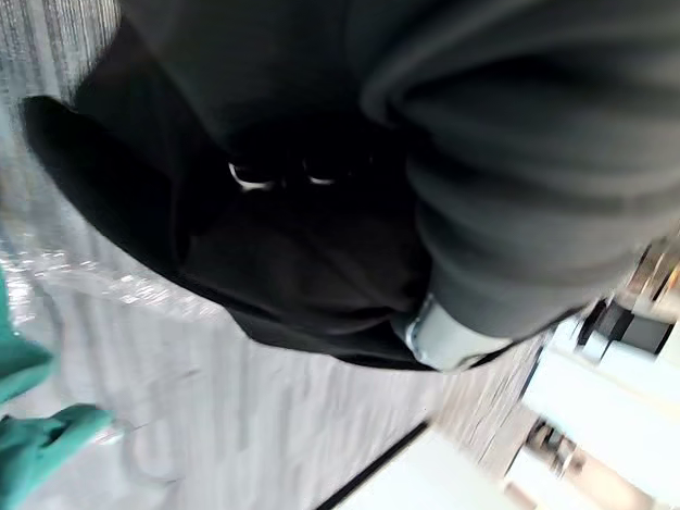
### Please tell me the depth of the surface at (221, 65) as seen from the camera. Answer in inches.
3.4 inches

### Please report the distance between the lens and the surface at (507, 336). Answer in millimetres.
97 millimetres

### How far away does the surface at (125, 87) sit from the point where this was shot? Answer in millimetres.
139 millimetres

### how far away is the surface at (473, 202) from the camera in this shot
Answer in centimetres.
6.9 centimetres

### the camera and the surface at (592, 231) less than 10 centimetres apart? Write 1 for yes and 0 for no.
1

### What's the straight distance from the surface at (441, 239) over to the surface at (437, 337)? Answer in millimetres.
38 millimetres

